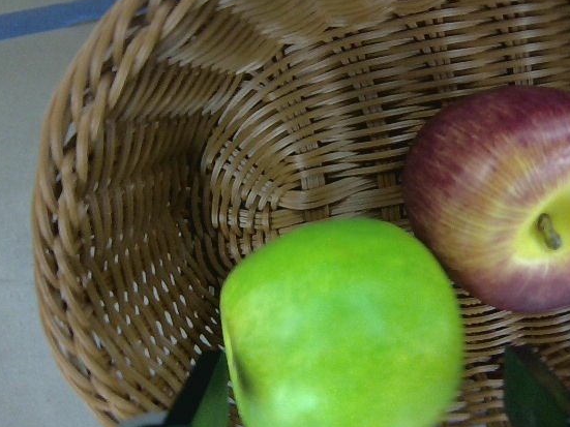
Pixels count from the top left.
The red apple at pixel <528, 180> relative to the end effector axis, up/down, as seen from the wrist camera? up 6.1 cm
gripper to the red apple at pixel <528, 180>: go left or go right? right
